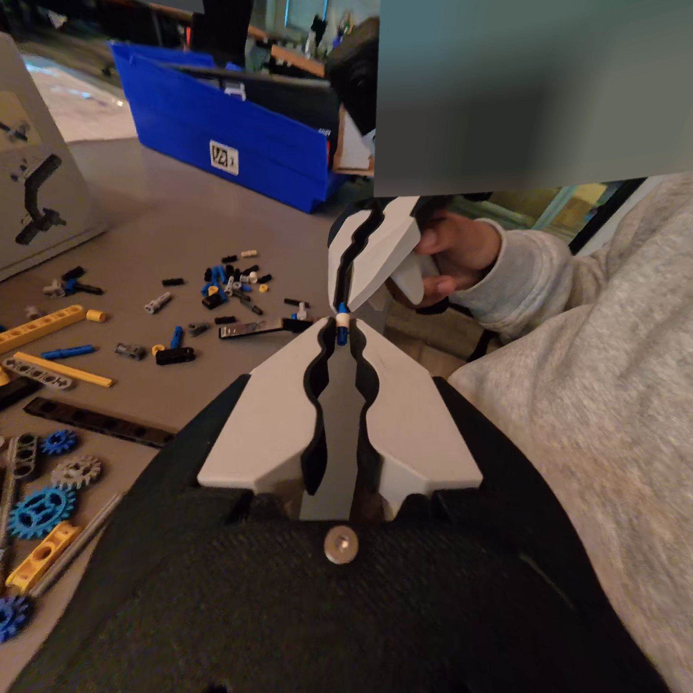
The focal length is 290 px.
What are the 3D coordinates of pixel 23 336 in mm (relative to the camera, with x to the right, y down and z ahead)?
(-197, -6, 177)

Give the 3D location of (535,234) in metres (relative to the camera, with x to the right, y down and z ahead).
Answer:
(0.187, -0.111, 0.288)

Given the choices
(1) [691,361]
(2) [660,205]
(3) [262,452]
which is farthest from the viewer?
(2) [660,205]

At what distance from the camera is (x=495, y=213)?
3698 millimetres

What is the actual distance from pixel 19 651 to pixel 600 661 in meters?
0.181

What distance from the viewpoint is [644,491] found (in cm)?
14.2

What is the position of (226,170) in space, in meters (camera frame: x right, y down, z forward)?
(-0.170, -0.249, 0.413)

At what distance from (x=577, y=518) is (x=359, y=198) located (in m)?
0.535

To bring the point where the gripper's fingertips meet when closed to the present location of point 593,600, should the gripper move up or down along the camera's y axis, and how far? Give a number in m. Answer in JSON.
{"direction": "down", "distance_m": 0.056}

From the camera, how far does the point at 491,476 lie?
6.5 cm

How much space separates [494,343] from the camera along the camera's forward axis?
376 mm

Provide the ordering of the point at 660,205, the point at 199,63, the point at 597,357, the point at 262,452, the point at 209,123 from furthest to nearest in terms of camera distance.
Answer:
the point at 199,63, the point at 209,123, the point at 660,205, the point at 597,357, the point at 262,452

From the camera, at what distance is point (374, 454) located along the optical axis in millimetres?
71

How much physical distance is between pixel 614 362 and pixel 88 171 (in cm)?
53.7

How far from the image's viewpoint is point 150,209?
31.9 cm

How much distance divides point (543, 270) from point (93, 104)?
0.696 metres

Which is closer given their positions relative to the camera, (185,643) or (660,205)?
(185,643)

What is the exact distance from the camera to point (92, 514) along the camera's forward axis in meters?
0.137

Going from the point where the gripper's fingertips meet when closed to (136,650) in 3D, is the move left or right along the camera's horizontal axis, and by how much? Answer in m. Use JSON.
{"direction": "left", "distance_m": 0.028}

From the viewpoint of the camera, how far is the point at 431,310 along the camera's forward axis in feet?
0.895

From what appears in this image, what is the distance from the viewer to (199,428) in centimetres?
7.6

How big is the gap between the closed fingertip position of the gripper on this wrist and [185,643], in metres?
0.127

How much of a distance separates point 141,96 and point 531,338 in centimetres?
53.8

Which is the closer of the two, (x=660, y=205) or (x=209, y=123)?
(x=660, y=205)

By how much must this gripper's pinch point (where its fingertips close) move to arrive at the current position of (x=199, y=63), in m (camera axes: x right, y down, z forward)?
(-0.237, -0.440, 0.314)
